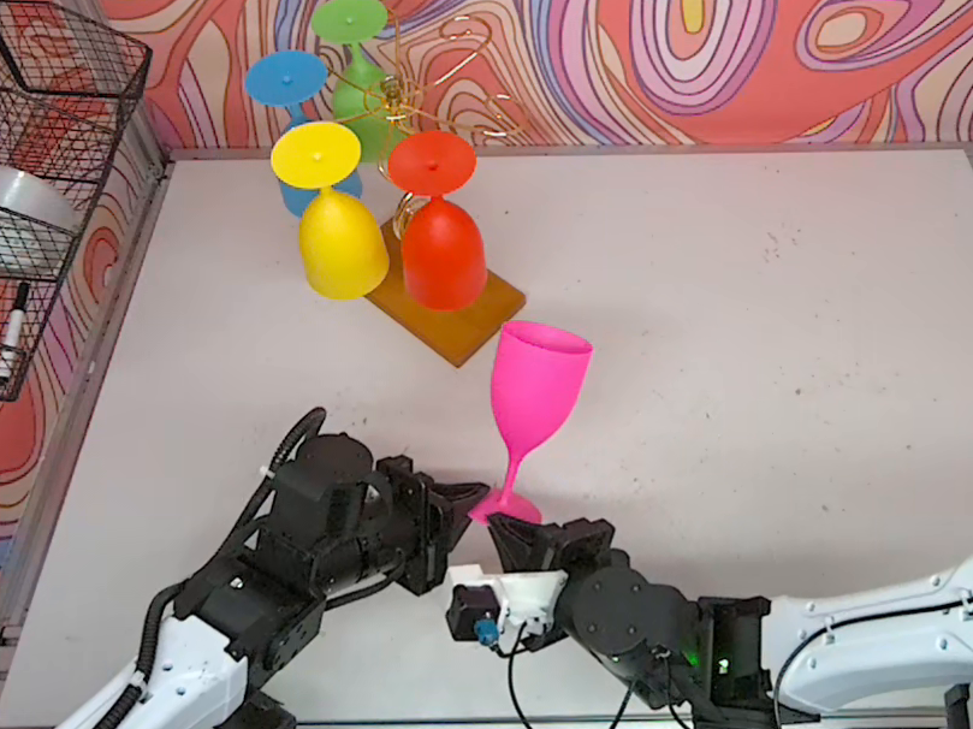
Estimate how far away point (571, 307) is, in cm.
108.0
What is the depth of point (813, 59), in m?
1.183
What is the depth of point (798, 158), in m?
1.277
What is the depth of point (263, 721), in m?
0.659
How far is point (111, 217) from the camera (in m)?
1.172
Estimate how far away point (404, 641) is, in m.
0.822
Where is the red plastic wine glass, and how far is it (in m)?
(443, 264), 0.846 m
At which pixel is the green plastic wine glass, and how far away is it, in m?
(361, 99), 0.838 m
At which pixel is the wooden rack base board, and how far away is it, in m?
(460, 335), 1.027 m
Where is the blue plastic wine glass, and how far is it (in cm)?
(289, 79), 82.4 cm
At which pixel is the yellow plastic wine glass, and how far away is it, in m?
(344, 252), 0.828 m
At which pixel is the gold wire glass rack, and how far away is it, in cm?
(396, 106), 83.8 cm
